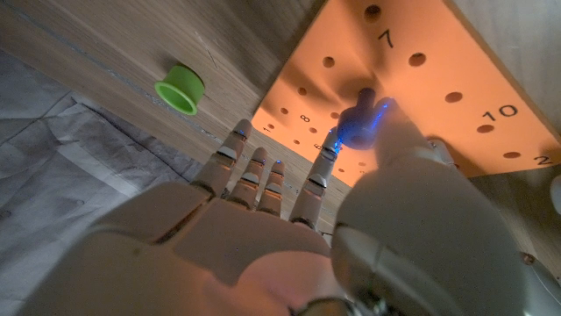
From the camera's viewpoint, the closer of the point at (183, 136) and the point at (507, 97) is the point at (507, 97).
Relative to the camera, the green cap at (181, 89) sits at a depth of 21 cm.
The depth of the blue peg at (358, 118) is 13 cm.
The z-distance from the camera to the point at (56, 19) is 24 cm.
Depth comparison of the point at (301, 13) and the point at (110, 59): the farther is the point at (110, 59).
